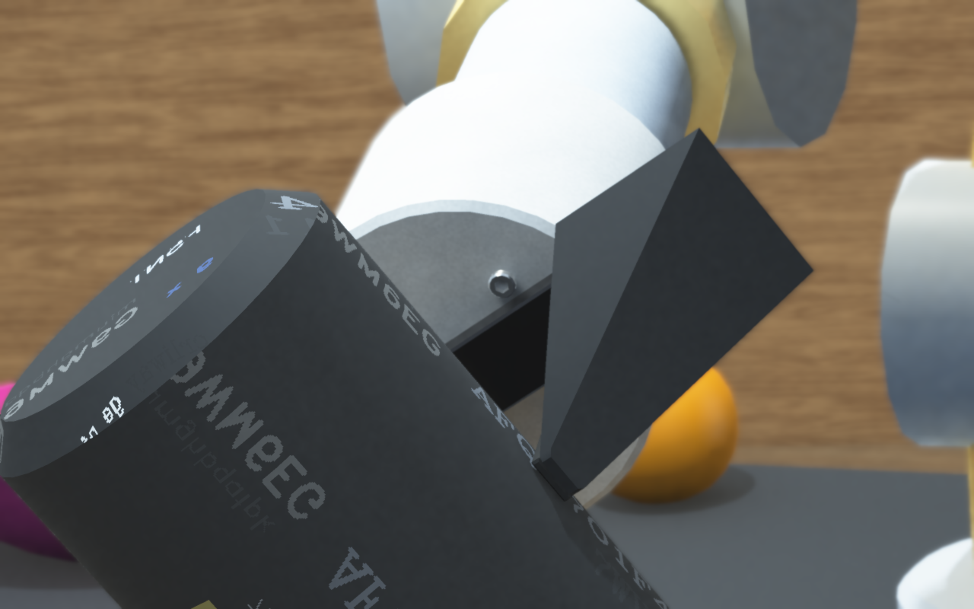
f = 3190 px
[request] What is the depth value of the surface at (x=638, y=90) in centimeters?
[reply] 64.9
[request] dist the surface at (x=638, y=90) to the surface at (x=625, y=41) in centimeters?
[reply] 1.7
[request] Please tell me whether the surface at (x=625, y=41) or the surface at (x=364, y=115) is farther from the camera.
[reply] surface at (x=364, y=115)
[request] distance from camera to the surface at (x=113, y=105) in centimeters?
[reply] 449.8
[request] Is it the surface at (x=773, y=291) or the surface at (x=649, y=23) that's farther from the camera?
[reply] surface at (x=649, y=23)
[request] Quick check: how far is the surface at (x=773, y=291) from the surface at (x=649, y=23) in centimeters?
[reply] 14.9
